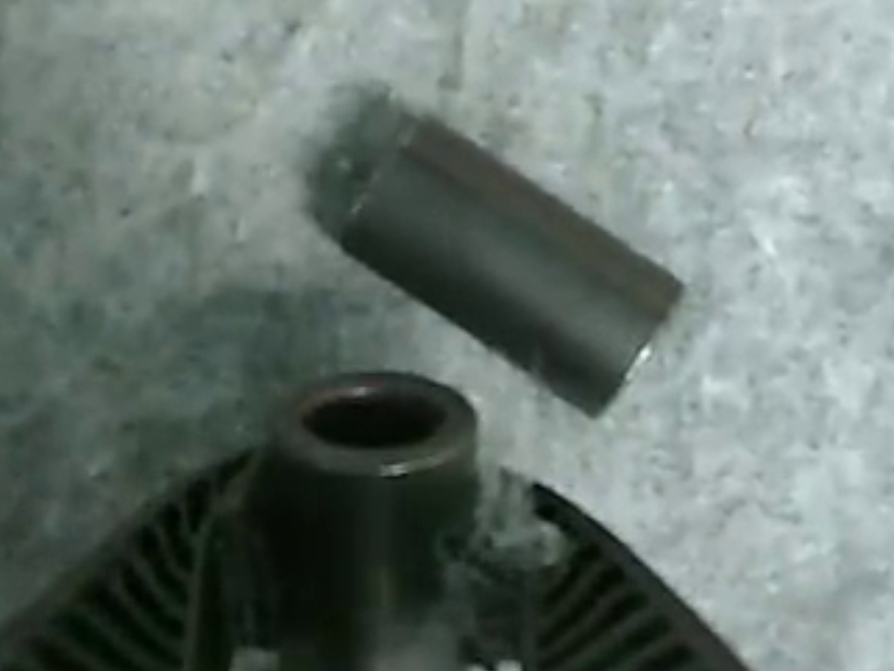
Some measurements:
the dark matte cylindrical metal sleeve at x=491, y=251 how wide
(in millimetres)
16 mm
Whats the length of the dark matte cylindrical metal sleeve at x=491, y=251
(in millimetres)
33 mm
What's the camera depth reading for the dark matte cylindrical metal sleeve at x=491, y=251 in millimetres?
126 mm
